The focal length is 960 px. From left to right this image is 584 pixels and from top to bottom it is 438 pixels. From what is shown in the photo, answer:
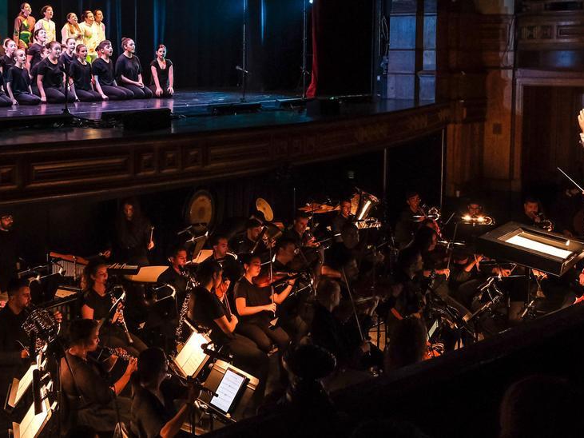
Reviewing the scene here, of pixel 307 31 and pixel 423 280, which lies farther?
pixel 307 31

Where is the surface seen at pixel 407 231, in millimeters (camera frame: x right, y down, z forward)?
(1352, 146, 11530)

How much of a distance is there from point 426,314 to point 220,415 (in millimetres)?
1974

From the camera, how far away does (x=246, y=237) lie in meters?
9.67

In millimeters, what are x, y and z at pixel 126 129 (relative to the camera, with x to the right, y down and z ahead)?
(-1598, -871, 9226)

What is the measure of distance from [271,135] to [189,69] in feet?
31.7

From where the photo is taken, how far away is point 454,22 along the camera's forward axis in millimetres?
16491

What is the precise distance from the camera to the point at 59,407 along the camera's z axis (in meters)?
5.82

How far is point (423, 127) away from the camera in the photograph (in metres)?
14.5

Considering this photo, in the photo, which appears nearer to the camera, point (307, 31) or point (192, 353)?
point (192, 353)

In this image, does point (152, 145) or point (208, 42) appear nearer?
point (152, 145)

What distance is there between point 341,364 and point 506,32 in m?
12.4

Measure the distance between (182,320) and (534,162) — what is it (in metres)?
12.0

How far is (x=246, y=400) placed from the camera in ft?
20.2

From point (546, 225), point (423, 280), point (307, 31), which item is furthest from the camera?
point (307, 31)

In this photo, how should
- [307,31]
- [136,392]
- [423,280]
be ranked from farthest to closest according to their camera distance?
[307,31] → [423,280] → [136,392]

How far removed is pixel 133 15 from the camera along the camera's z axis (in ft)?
61.0

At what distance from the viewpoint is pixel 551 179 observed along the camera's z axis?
17895mm

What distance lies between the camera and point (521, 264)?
22.9ft

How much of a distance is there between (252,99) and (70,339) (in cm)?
1011

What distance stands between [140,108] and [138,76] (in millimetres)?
3402

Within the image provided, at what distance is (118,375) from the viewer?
257 inches

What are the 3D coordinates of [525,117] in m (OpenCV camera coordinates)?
(4.20, -1.83, 17.82)
